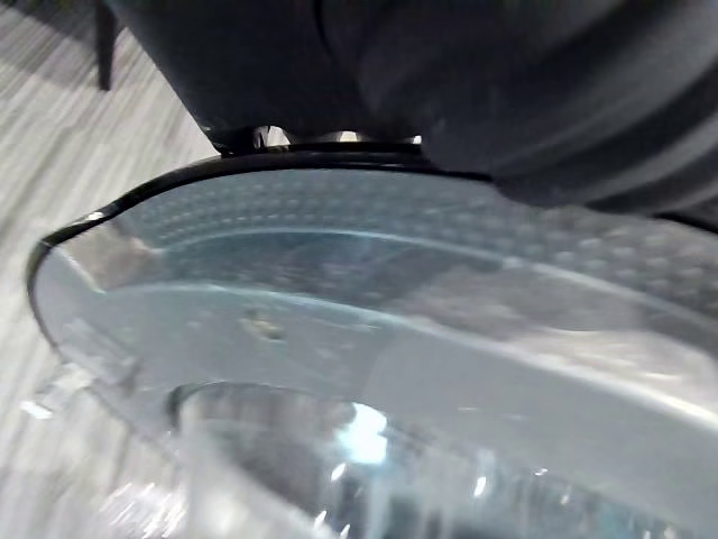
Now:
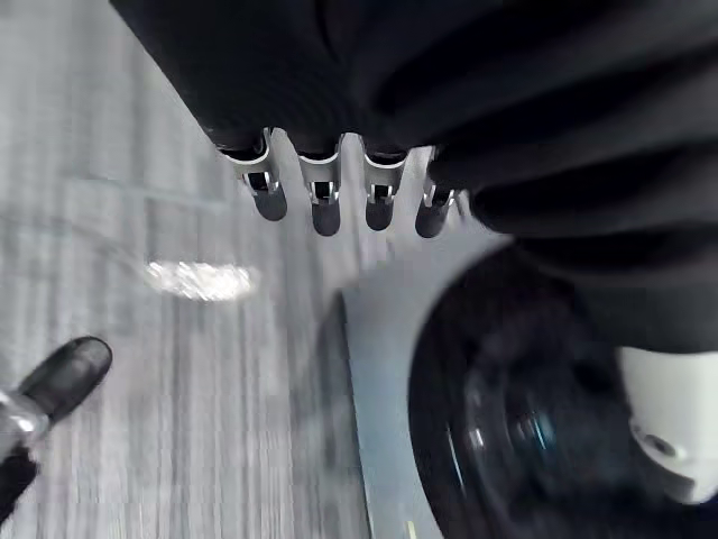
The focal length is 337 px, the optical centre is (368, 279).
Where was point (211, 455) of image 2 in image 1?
out of view
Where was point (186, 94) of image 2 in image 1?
on the gripper
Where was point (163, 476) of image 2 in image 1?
out of view
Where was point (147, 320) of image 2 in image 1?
out of view
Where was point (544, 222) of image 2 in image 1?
on the gripper
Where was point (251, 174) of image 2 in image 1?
on the gripper
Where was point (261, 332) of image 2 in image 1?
out of view
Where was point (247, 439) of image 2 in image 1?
out of view
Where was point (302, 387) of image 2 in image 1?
out of view
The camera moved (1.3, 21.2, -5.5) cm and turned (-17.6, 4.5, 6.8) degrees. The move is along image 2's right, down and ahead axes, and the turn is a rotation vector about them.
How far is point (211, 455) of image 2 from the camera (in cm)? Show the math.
Same point in image 1: out of view, so can't triangulate
Estimated depth ≈ 51.1 cm
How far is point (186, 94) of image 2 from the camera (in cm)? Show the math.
Same point in image 1: it moves with the camera, so can't triangulate
Estimated depth ≈ 8.5 cm
